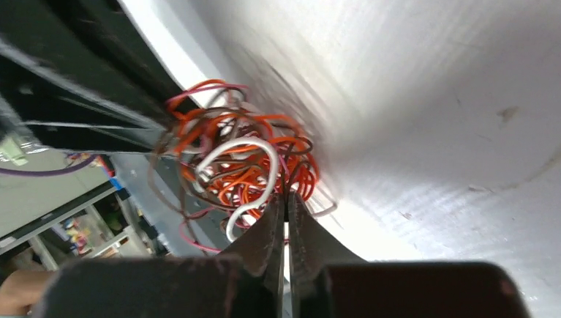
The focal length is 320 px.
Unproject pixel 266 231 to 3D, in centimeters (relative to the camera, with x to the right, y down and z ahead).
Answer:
(-0.4, 2.1, 9.4)

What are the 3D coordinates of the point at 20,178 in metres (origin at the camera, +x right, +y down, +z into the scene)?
(-1.886, 0.141, 2.333)

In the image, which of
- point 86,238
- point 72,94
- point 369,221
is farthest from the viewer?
point 86,238

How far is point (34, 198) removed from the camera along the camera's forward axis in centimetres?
232.1

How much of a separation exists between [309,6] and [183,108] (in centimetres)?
7.1

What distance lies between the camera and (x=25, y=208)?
2.28 metres

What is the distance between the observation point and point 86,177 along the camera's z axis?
2.49 meters

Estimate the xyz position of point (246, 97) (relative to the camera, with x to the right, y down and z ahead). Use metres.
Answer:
(-0.019, -0.034, 0.175)

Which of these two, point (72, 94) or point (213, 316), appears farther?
point (72, 94)

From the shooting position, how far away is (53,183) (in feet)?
7.86

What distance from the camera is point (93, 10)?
11.5 centimetres

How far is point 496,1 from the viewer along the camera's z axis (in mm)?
75

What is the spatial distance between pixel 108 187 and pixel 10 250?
732mm

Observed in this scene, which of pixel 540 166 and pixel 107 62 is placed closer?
pixel 540 166

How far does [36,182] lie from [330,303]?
294.5 centimetres

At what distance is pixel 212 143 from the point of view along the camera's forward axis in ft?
0.48

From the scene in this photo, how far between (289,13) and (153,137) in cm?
8.4

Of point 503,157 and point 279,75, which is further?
point 279,75

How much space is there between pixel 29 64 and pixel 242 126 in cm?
7.7

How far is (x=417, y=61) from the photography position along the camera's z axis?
96 millimetres

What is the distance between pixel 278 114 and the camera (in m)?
0.16

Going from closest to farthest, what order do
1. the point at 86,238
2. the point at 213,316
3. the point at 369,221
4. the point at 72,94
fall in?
1. the point at 213,316
2. the point at 72,94
3. the point at 369,221
4. the point at 86,238

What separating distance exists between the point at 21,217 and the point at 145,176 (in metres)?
2.40
